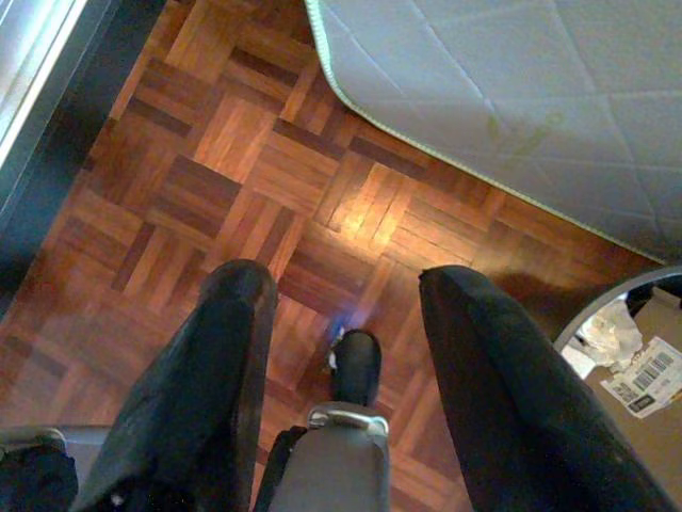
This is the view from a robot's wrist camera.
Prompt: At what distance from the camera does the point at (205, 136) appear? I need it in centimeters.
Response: 71 centimeters

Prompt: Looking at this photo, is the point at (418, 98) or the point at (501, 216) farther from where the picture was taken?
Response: the point at (501, 216)

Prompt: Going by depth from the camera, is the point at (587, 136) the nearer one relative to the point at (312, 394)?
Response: yes

